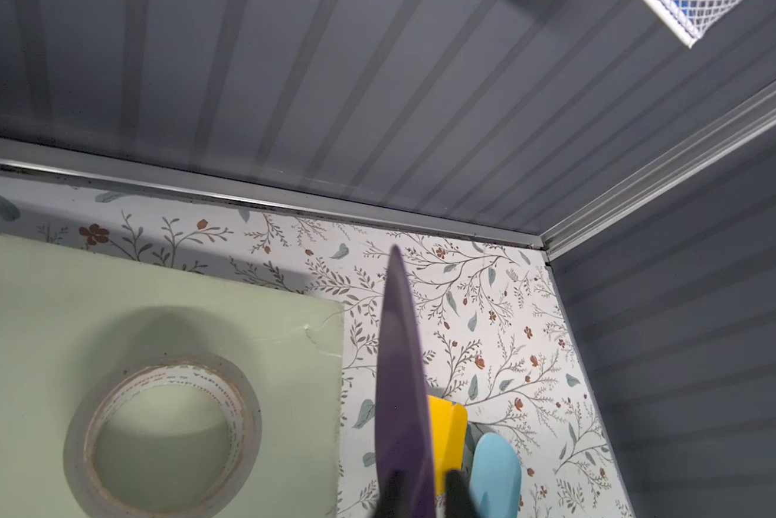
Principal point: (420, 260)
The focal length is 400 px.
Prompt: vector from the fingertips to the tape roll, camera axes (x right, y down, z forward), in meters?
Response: -0.142, 0.016, 0.163

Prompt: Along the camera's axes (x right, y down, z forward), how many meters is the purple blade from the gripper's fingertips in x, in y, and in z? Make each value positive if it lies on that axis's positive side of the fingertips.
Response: -0.005, -0.004, 0.008

